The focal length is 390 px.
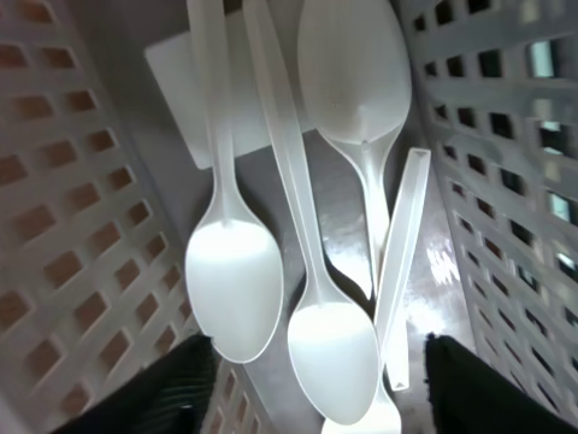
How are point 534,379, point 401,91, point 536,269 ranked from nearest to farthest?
point 536,269
point 534,379
point 401,91

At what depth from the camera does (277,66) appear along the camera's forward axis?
133 millimetres

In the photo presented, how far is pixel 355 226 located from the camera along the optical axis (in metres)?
0.154

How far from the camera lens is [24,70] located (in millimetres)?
110

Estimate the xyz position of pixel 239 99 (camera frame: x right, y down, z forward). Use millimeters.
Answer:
(-17, -42, 140)

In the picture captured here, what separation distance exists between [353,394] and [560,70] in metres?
0.158

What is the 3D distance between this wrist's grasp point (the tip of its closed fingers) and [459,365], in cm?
3.6

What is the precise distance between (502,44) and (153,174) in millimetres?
121

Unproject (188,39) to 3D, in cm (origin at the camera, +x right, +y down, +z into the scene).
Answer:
(-3.4, -6.0, 13.4)

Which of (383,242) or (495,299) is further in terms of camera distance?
(383,242)

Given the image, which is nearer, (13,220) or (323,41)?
(13,220)

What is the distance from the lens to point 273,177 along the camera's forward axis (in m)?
0.149

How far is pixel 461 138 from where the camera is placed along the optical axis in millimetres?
109

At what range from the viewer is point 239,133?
0.144 meters

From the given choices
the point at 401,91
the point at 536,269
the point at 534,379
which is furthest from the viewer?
the point at 401,91

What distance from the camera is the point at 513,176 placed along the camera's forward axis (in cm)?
8.6

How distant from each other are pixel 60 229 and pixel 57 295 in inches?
0.71

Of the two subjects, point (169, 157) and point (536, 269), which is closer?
point (536, 269)

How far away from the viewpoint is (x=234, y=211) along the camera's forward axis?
15.1 centimetres

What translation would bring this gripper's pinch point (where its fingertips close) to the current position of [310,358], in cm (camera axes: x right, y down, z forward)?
(0.4, 2.8, 7.6)

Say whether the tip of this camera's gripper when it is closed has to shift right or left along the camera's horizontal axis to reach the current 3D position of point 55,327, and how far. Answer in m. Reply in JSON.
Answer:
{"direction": "left", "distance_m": 0.061}

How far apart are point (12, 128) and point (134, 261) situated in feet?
0.167

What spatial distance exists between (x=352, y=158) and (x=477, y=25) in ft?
0.228

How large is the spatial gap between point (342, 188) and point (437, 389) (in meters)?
0.083

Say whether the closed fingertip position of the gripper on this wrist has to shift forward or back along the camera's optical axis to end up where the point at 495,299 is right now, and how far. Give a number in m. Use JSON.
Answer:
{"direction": "forward", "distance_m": 0.029}

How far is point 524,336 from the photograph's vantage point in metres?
0.110

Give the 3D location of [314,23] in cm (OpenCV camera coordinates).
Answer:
(0.9, -6.5, 13.0)
